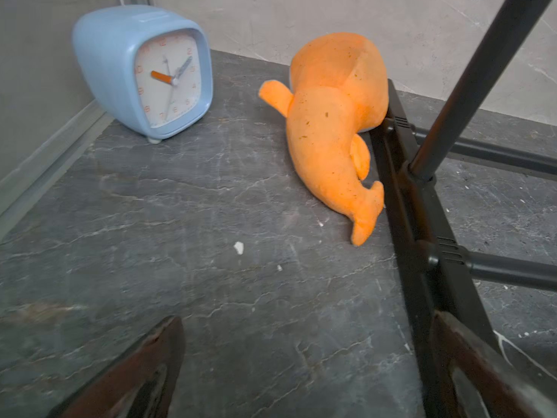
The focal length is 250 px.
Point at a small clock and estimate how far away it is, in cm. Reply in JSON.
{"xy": [142, 50], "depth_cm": 19.8}
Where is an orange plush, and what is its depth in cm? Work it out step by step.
Location: (336, 104)
Opposite edges: (305, 45), (383, 204)
Size in pixels = sqrt((383 - 305)**2 + (204 - 45)**2) = 177 px
Physical size ~ 16.9 cm
Distance from the camera = focal length * physical size / size in pixels = 250 * 16.9 / 177 = 23.9 cm
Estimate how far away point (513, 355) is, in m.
0.18
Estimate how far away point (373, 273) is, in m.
0.19
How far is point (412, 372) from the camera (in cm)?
15.5
